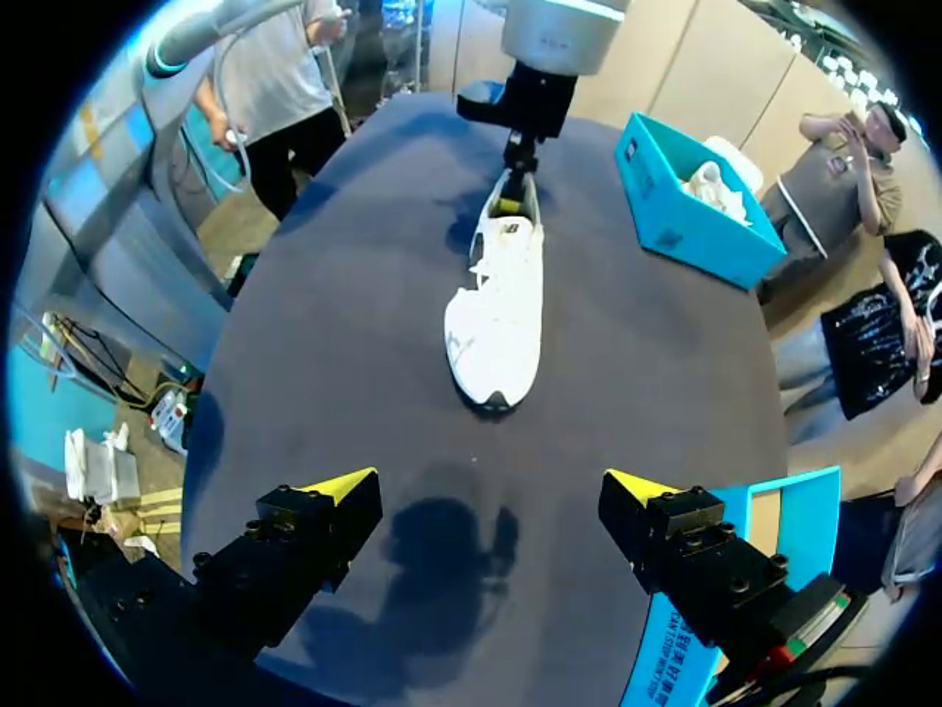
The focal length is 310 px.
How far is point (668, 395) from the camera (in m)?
0.38
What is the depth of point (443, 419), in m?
0.33
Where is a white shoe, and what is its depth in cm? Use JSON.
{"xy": [492, 315], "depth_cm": 30.3}
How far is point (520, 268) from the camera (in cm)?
31.5
